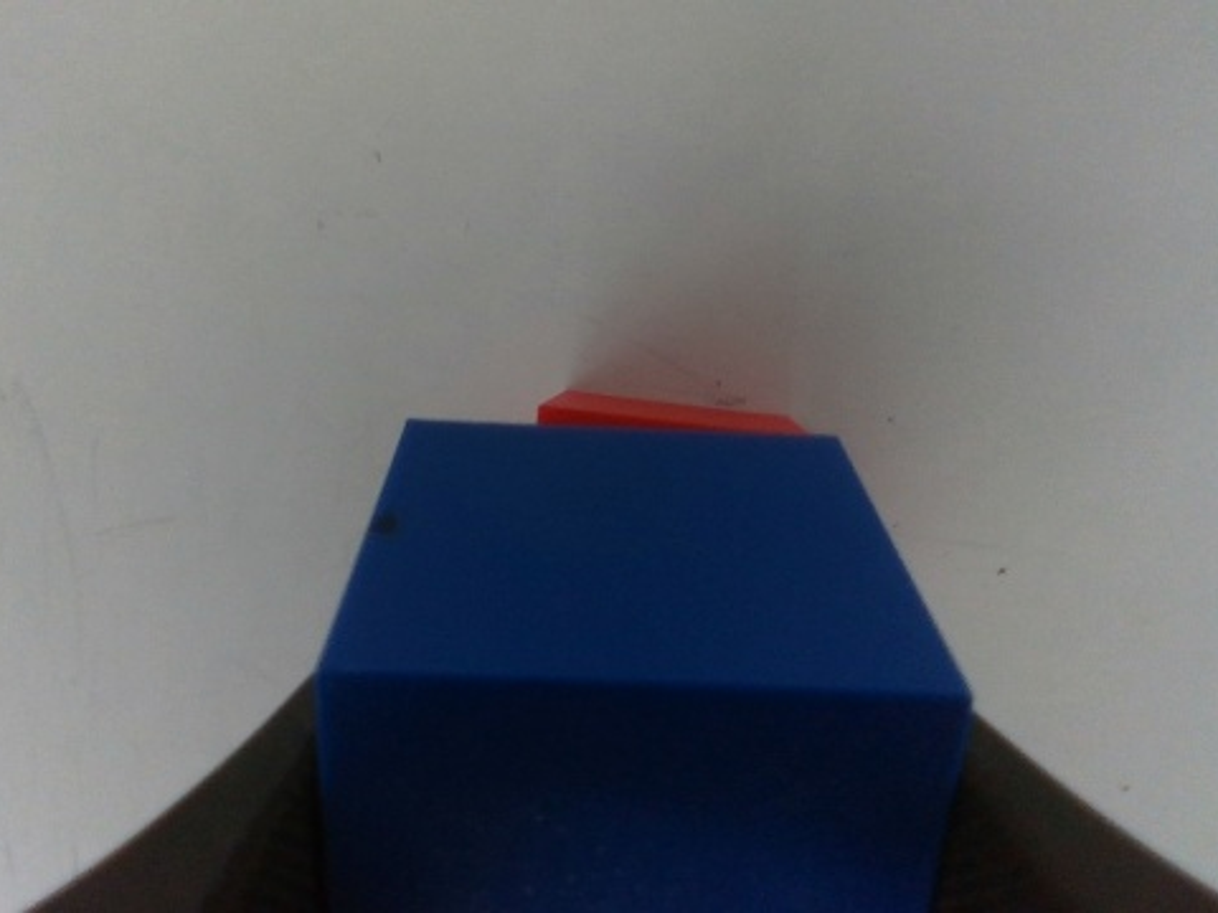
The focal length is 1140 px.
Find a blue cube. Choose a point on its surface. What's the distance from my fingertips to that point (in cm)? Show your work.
Where the fingertips would meet: at (604, 771), depth ≈ 11.9 cm
Blue cube: at (643, 632), depth ≈ 10.7 cm
Forward = object depth - fingertip depth = 10.7 - 11.9 = -1.2 cm
Right of the fingertips ≈ 0.3 cm
Down from the fingertips ≈ -1.6 cm
Total distance = sqrt(forward^2 + right^2 + down^2) = sqrt((-1.2)^2 + 0.3^2 + (-1.6)^2) = 2.0 cm
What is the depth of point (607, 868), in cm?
10.6
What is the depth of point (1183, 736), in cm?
24.3
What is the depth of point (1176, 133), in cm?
23.3
